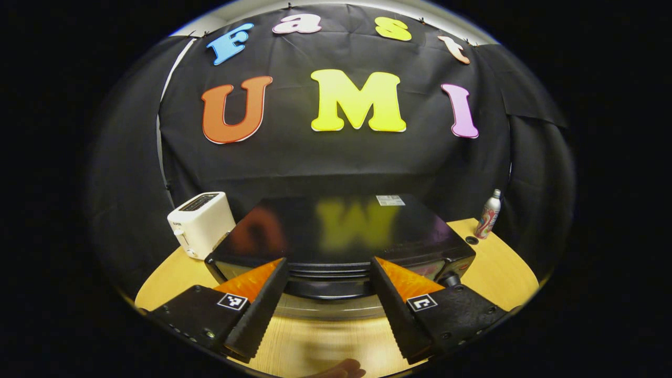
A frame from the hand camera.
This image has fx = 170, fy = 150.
Quick sanity check: pixel x=205, y=190 more than 23 cm out from the camera?
Answer:
yes
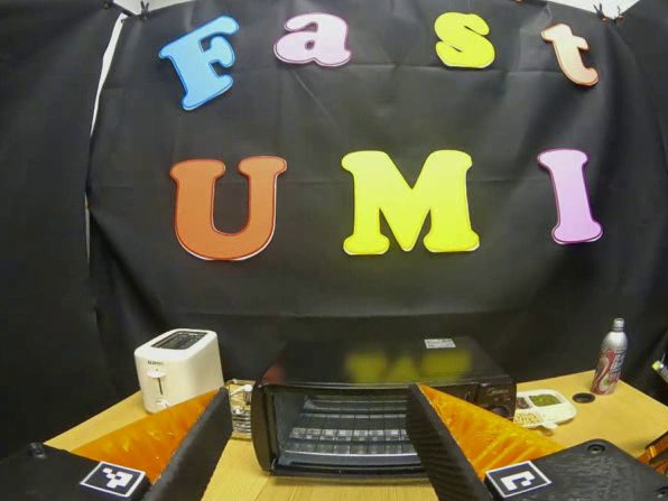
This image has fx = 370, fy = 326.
Quick sanity check: pixel x=114, y=133 more than 130 cm out from the camera?
Answer:
no
